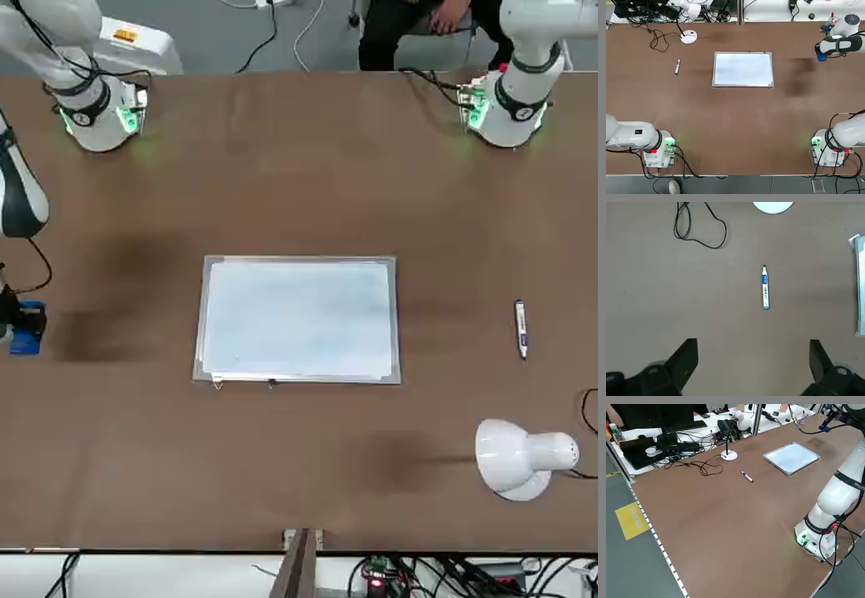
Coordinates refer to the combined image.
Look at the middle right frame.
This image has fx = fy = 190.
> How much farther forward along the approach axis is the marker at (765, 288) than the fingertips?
approx. 43.0 centimetres
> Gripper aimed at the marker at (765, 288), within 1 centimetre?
no
